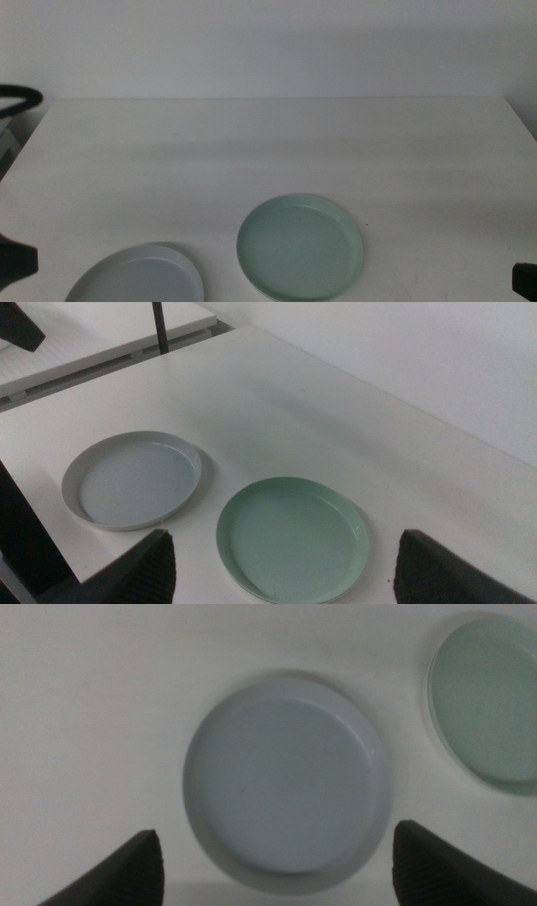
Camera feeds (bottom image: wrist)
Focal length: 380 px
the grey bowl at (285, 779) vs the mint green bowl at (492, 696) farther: the mint green bowl
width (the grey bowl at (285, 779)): 185 mm
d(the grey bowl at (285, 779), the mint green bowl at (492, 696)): 233 mm
